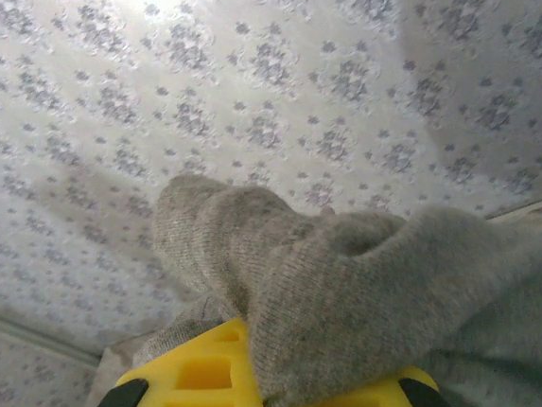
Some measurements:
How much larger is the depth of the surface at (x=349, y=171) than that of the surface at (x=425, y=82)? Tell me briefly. Just about 0.094 meters.
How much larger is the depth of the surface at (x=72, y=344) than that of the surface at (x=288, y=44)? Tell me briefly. Just about 0.554 meters.
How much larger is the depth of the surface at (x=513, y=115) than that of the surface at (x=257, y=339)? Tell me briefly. Just about 0.345 meters.
